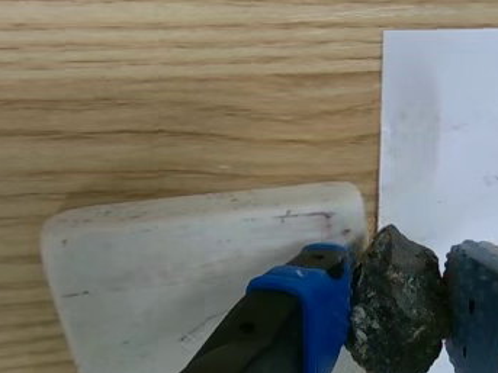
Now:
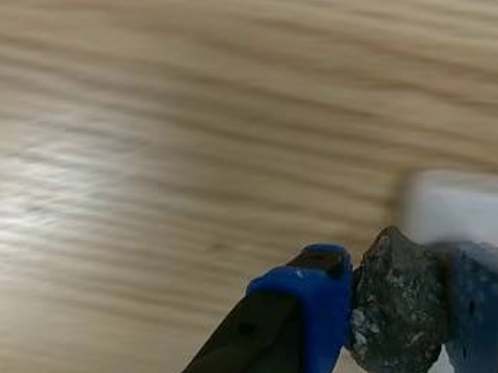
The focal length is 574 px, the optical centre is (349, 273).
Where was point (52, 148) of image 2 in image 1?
out of view
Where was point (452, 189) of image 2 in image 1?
[85, 227]
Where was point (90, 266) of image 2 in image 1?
out of view
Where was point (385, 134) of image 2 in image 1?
[2, 186]
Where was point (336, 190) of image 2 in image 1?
out of view
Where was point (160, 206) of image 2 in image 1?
out of view
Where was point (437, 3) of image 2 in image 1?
out of view
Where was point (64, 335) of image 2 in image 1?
out of view
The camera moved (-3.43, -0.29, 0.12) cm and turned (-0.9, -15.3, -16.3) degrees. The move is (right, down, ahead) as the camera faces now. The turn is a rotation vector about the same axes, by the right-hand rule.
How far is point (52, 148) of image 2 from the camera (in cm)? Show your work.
Match in image 1: out of view, so can't triangulate
Estimated depth ≈ 12.5 cm
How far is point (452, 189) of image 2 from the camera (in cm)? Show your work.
Match in image 1: (85, 227)
Lens distortion: small
Without the rotation = (85, 227) rotated by (0.9, 15.3, 16.3) degrees = (274, 176)
Shift in x = 274 - 452 = -178 px
Pixels from centre = 274 - 349 = -75 px
Depth = (focal length · move right - pixels from centre · move ahead) / shift = (574 · (-3.43) - (-75) · 0.12) / (-178) = (-1968.82 - (-9)) / (-178) = -1959.82 / (-178) = 11.0 cm
